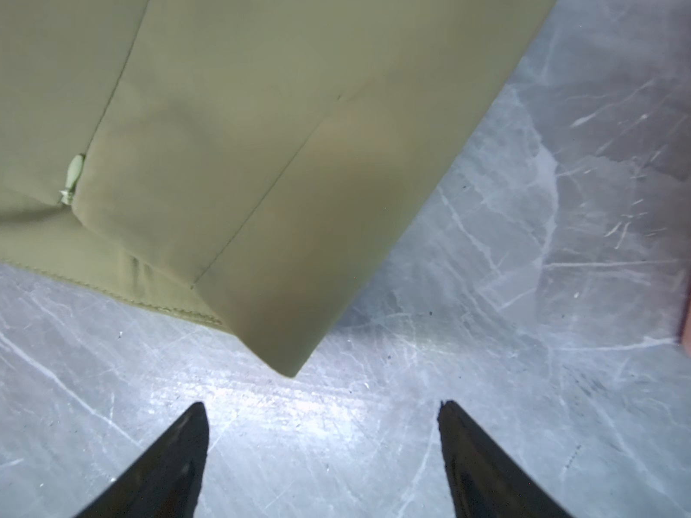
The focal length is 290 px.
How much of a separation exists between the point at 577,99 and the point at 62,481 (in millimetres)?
303

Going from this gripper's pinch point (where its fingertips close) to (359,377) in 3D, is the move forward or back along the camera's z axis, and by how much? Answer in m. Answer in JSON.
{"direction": "forward", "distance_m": 0.049}

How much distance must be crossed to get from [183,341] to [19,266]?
0.083 metres

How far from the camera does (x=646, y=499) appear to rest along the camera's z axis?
6.37 inches

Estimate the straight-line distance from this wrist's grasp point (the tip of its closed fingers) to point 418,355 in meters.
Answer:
0.066

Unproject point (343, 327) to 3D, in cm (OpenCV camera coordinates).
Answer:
(-0.2, 3.1, 14.2)

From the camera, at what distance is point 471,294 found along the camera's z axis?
0.476ft

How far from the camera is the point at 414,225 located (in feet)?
0.459

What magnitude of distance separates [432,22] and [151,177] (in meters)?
0.138

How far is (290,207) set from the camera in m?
0.121

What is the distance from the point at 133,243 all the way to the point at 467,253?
15.3 centimetres

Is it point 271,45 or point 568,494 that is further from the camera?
point 568,494

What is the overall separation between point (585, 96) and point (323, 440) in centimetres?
19.6

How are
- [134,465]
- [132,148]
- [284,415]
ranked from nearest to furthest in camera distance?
[134,465]
[132,148]
[284,415]

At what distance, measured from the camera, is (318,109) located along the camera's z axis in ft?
0.409

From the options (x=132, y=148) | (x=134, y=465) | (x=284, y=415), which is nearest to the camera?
(x=134, y=465)

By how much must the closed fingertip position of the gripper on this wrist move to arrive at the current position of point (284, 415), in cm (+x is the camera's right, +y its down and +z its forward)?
(-2.2, 2.4, 4.8)

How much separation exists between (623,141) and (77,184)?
0.819 ft

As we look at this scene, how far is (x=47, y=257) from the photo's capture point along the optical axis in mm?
124

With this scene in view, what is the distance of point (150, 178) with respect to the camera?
0.395 feet

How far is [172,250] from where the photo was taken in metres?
0.122

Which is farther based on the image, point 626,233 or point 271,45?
point 626,233

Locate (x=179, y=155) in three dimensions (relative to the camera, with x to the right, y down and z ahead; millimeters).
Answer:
(-73, -42, 120)

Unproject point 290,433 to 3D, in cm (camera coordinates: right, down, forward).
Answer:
(-2.8, 8.1, 14.4)

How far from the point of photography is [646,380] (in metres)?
0.156

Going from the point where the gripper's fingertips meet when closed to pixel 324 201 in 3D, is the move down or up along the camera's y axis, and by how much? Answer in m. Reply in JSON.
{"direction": "up", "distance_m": 0.071}

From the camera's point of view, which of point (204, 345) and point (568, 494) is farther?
point (568, 494)
